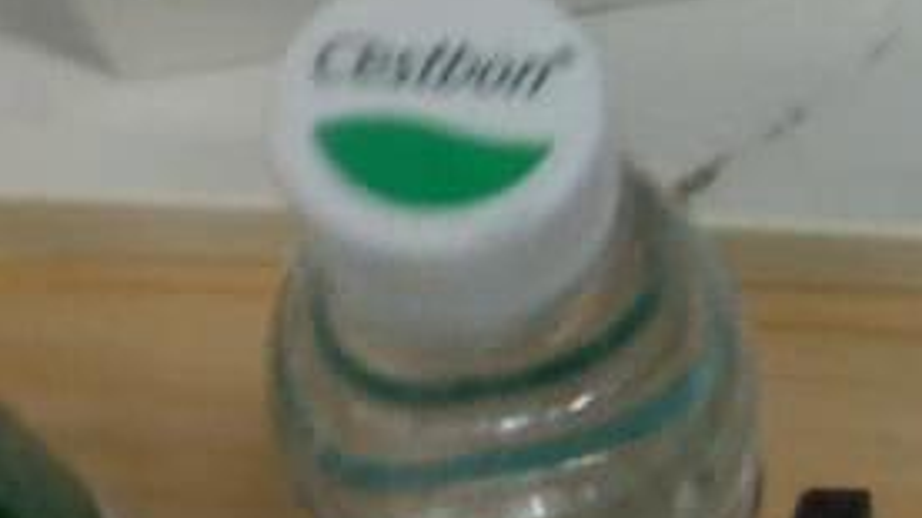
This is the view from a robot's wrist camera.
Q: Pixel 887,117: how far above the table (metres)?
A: 0.000 meters.
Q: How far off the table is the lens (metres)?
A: 0.352 meters.
